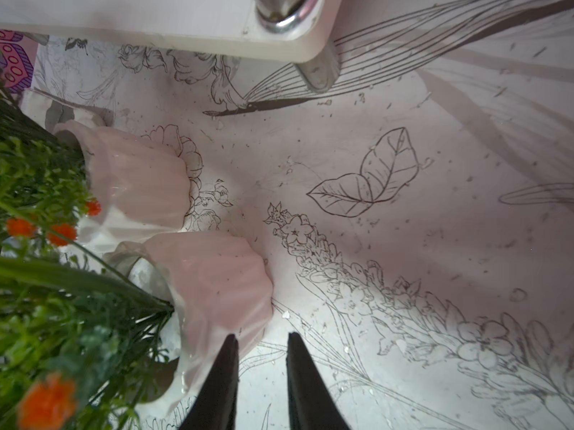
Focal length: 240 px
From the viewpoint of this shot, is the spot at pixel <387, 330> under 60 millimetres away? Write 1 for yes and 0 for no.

0

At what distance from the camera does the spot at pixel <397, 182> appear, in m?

0.147 metres

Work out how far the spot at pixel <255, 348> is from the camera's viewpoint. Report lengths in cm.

17.9 centimetres

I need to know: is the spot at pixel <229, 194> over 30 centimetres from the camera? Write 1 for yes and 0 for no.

0

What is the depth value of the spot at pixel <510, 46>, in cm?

13.0 centimetres

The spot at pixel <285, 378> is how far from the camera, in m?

0.170 metres

